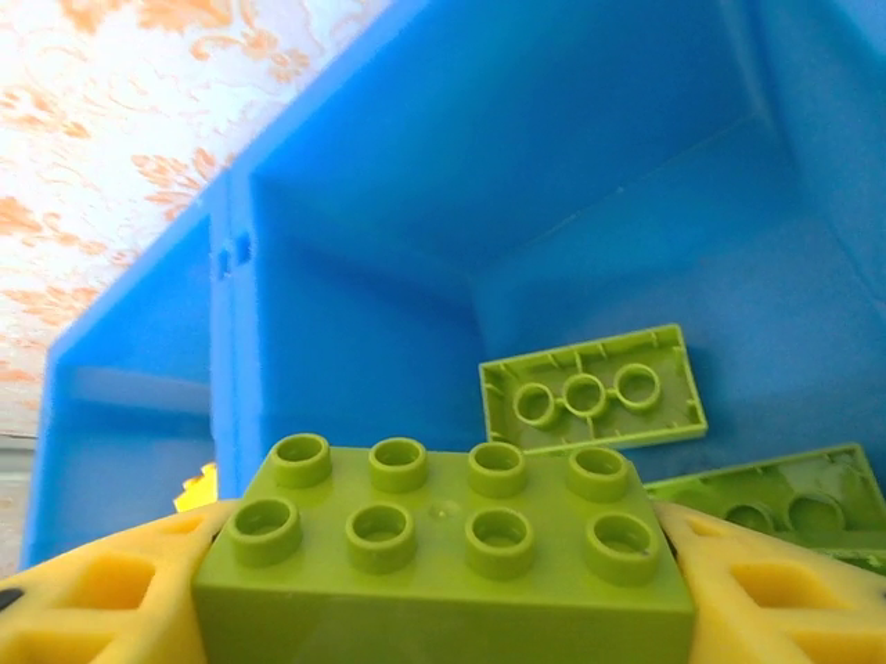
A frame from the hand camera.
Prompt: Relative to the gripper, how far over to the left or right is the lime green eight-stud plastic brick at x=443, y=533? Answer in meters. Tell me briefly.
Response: 0.001 meters to the left, more or less.

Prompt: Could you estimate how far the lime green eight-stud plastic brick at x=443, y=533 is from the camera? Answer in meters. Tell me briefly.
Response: Around 0.074 meters.

